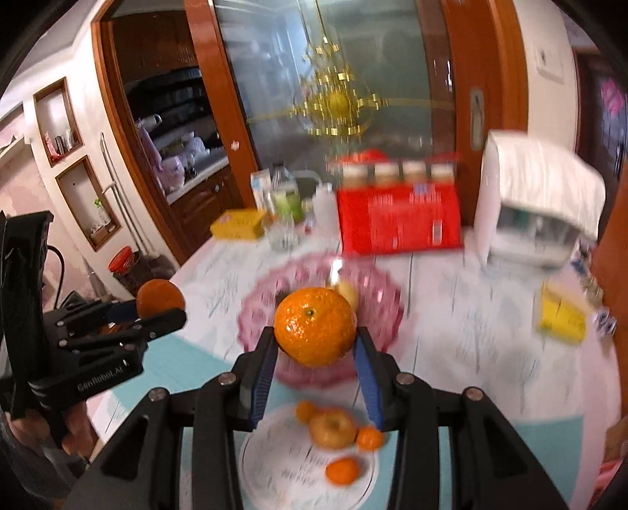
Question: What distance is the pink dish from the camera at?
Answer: Approximately 39 cm

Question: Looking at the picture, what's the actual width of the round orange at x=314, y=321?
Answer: Approximately 4 cm

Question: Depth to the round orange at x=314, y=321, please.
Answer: Approximately 10 cm

